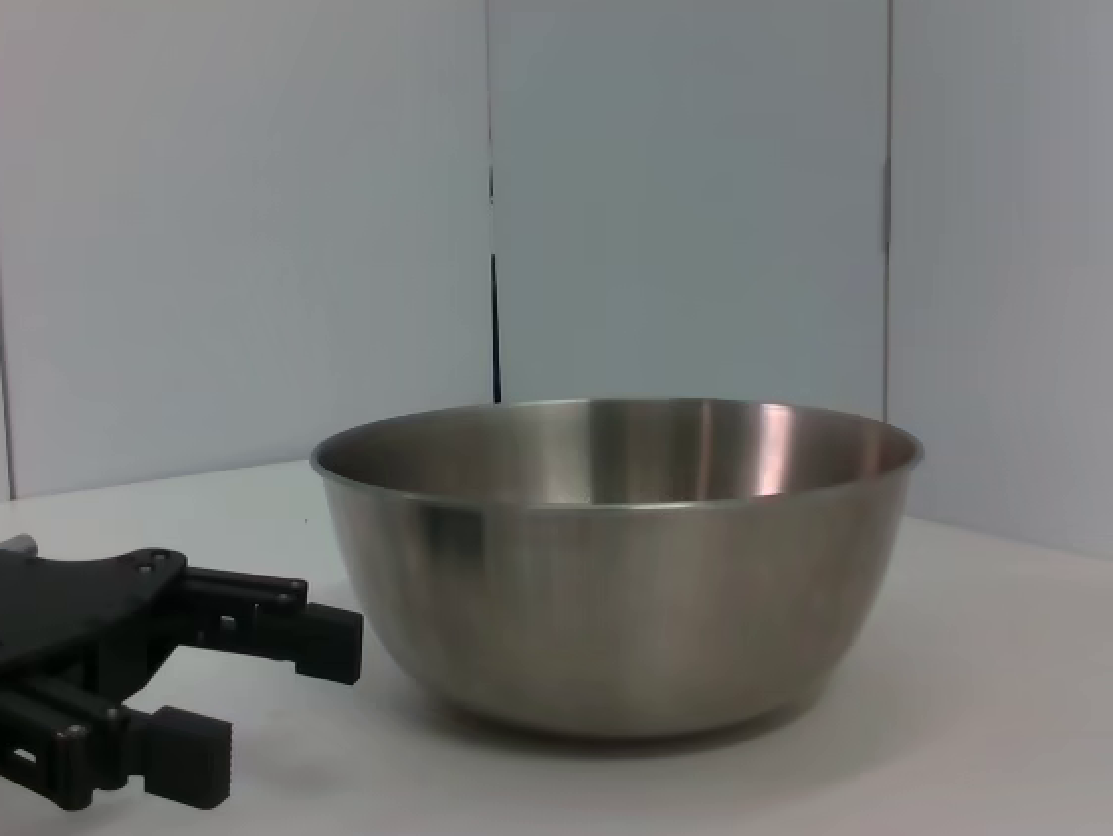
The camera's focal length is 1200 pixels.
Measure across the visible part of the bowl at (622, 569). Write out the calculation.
True size ≈ 17.8 cm
Opposite edges: (347, 569), (884, 569)
Size in pixels = 884 - 347 = 537 px
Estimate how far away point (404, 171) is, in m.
0.94
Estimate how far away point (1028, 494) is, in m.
0.62
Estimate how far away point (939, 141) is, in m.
0.64
